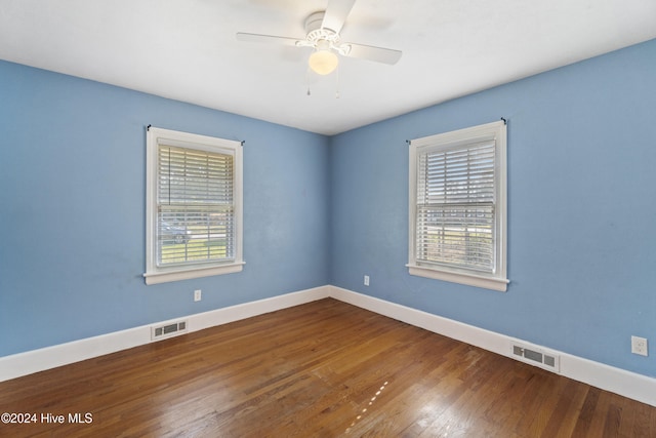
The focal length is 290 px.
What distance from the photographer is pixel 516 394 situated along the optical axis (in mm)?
2109

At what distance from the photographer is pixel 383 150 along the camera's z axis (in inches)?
150

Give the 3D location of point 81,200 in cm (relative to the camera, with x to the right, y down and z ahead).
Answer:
(-219, -16, 259)

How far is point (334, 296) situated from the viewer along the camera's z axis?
4480 millimetres

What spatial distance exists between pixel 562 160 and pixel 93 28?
357cm

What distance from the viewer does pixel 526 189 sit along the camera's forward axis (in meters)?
2.58

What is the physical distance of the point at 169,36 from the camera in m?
2.00

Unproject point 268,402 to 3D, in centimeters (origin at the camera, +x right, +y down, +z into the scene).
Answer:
(-42, 128, 203)

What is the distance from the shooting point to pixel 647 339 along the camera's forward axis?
2.02 m

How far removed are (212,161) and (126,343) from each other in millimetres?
2035

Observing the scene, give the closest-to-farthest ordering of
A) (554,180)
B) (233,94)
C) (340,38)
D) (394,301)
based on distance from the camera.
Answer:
(340,38), (554,180), (233,94), (394,301)

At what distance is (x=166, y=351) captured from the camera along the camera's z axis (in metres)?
2.76

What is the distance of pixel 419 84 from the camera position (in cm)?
273

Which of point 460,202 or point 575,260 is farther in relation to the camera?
point 460,202

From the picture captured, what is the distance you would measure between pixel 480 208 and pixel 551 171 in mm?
645

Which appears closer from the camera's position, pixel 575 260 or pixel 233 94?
pixel 575 260

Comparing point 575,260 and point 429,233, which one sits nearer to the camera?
point 575,260

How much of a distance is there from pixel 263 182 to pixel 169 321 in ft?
6.33

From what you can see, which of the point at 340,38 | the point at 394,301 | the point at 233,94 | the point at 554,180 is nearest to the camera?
the point at 340,38

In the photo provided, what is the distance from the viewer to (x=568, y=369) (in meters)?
2.32

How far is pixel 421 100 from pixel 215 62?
6.73ft

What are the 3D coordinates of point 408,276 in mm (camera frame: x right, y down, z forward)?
(971, 693, 3514)

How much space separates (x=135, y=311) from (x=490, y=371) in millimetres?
3291
